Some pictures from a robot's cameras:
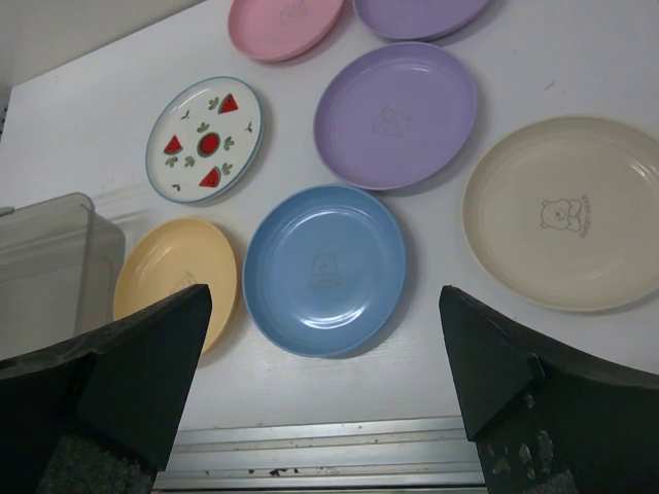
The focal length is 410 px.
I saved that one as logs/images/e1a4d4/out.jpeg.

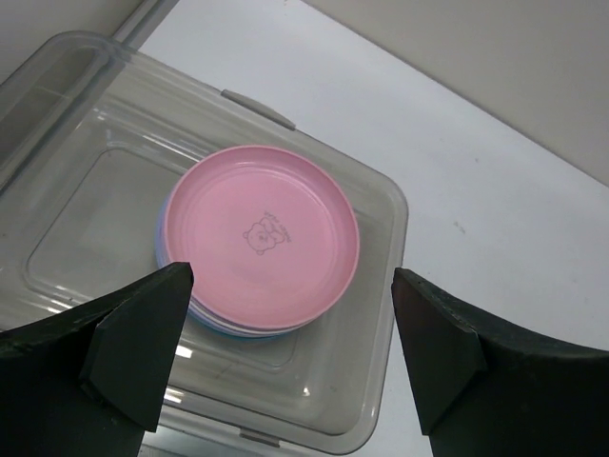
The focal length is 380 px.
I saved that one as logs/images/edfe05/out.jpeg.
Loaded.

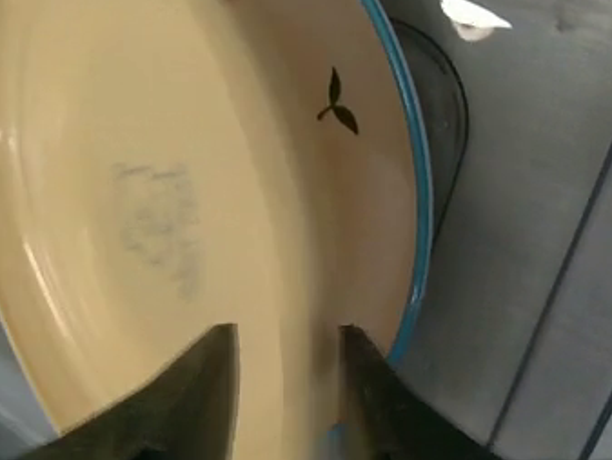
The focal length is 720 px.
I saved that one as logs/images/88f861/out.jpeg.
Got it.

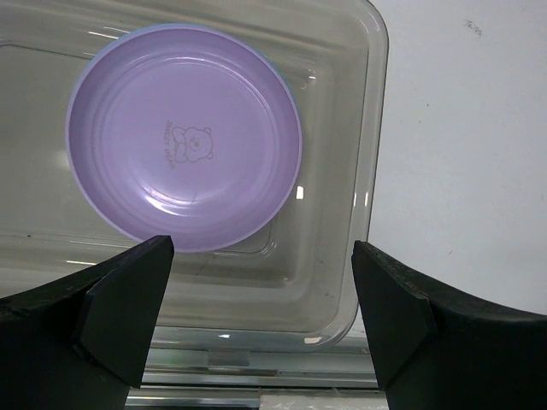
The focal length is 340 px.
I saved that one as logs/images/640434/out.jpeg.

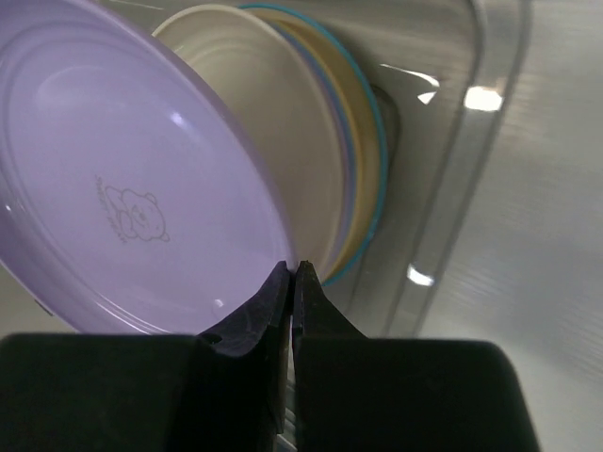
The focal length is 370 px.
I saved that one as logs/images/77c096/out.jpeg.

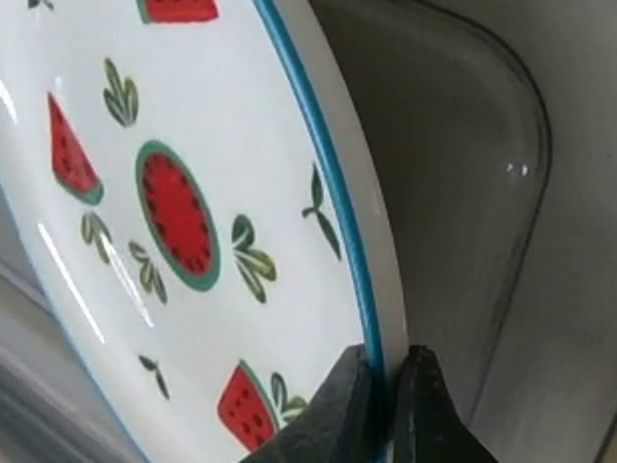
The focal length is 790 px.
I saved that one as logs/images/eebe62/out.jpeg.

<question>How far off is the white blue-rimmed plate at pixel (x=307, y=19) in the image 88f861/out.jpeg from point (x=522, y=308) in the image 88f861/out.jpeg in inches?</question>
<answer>3.9 inches</answer>
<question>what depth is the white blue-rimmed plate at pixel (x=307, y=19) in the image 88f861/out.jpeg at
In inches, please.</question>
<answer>7.0 inches</answer>
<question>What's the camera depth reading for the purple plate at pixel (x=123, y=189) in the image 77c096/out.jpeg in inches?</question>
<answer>7.2 inches</answer>
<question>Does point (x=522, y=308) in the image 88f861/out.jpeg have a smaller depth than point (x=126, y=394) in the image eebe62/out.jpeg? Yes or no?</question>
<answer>yes</answer>
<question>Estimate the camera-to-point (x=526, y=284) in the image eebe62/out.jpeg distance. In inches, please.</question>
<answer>7.4 inches</answer>
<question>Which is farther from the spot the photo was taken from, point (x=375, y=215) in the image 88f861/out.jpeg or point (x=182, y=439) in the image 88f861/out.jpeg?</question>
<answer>point (x=375, y=215) in the image 88f861/out.jpeg</answer>
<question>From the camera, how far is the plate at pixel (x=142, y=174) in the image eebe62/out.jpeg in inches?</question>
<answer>8.8 inches</answer>
